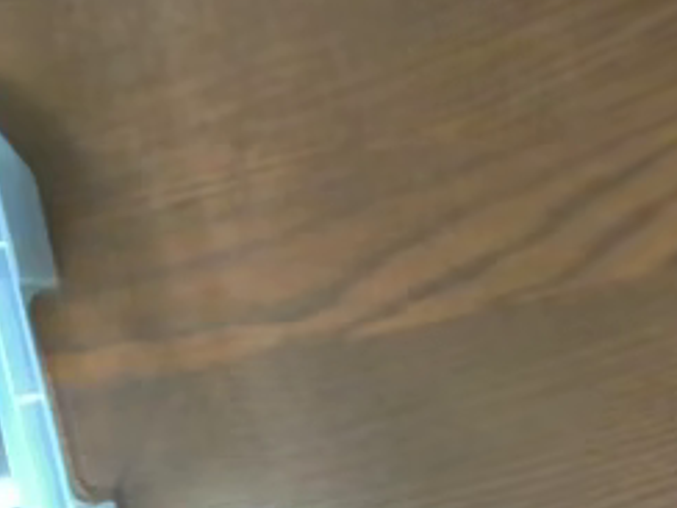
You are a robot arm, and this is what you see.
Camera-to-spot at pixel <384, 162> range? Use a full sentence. The spot at pixel <384, 162> appears at a camera distance of 42.3 centimetres.
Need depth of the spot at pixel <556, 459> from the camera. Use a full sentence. In camera coordinates, the spot at pixel <556, 459> has a depth of 41.0 centimetres.
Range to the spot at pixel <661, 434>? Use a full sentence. The distance from the camera to the spot at pixel <661, 434> is 41.3 centimetres.
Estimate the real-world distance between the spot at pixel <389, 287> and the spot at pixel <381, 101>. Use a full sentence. Taking depth into account, the spot at pixel <389, 287> and the spot at pixel <381, 101> are 8.6 centimetres apart.
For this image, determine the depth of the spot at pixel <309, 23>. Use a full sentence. The camera sees the spot at pixel <309, 23> at a depth of 42.9 centimetres.
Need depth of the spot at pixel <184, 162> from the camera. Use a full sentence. Along the camera's viewing axis, the spot at pixel <184, 162> is 42.0 centimetres out.
